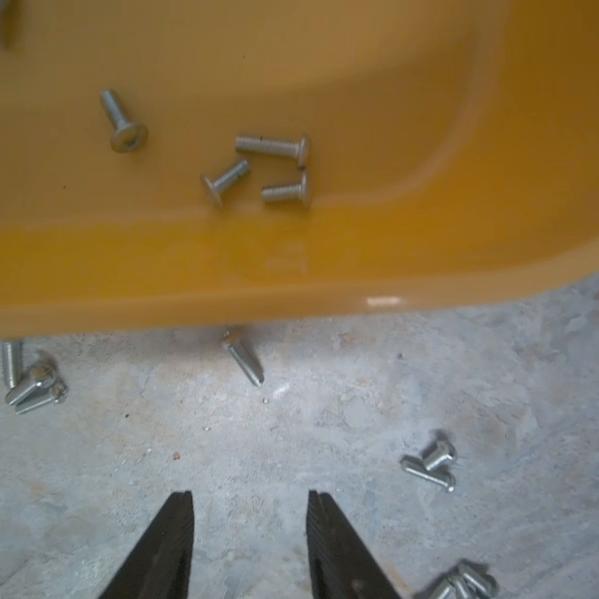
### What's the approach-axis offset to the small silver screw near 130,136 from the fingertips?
Looks like 0.052m.

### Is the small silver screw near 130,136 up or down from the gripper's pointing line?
Move the gripper up.

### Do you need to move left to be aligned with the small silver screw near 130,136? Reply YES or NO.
YES.

